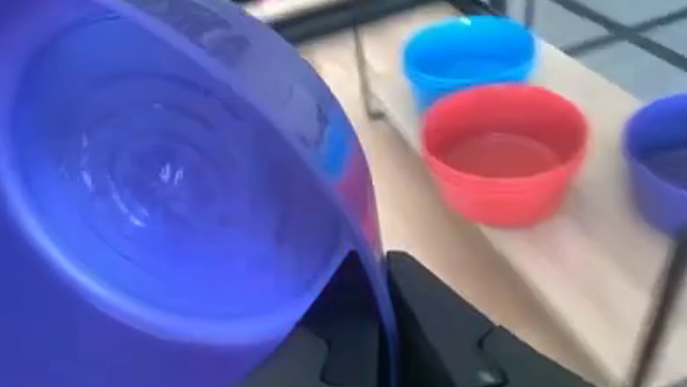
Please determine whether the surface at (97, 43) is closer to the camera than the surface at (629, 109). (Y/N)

Y

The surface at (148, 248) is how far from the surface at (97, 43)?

Roughly 0.054 m

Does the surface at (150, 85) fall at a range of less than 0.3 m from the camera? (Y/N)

Y

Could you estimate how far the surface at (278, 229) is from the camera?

Roughly 0.138 m

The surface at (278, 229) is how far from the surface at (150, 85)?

Roughly 0.045 m

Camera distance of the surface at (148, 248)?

Roughly 0.148 m

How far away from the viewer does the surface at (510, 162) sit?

Roughly 0.473 m

